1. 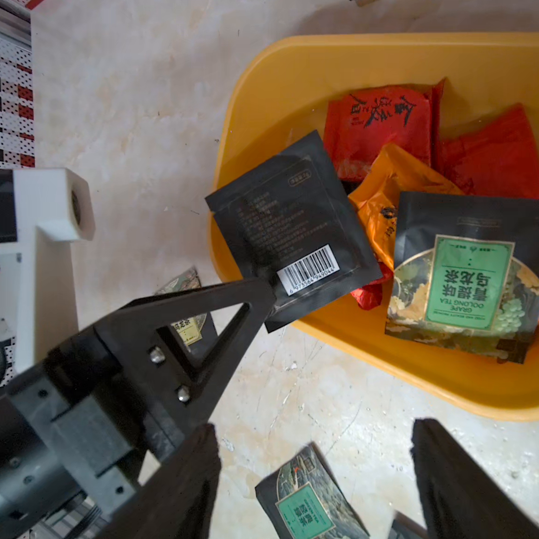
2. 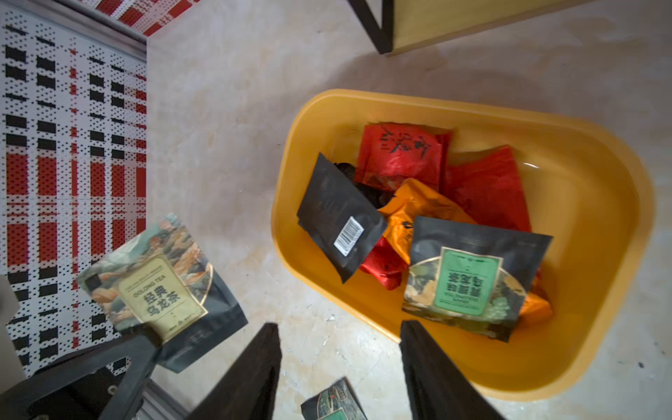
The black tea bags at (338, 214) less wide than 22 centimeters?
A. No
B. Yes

B. Yes

